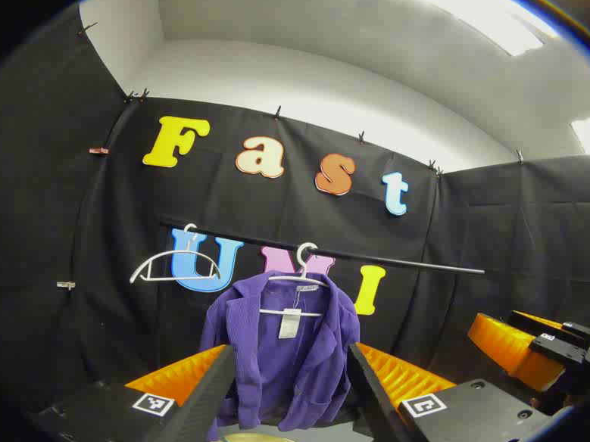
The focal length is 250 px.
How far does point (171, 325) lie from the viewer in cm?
91.8

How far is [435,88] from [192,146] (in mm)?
2247

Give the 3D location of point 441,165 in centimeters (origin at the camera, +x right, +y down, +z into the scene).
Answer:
(101.7, -45.9, 143.6)

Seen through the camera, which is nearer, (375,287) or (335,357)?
(335,357)

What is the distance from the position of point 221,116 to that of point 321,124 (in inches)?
22.33

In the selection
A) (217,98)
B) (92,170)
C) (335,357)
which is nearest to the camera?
(335,357)

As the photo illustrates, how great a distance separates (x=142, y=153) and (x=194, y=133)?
0.29 meters

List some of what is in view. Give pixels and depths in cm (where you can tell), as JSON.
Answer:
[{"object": "purple jacket", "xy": [282, 353], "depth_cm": 55.9}, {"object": "white hanger", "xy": [301, 278]}, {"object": "black rail", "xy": [338, 253], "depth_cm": 53.7}]

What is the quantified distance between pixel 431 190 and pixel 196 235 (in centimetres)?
132.6

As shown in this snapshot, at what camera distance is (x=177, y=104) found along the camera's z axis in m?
1.06

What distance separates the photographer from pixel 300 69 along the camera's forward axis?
1645 millimetres

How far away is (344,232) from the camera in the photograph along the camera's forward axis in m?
1.19

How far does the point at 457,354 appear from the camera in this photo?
732 millimetres

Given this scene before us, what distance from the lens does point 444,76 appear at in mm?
1548

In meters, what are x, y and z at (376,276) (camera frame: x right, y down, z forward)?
(0.427, 0.327, 1.189)

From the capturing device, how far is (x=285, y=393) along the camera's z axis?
56.8cm

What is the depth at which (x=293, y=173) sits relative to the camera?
3.855 ft
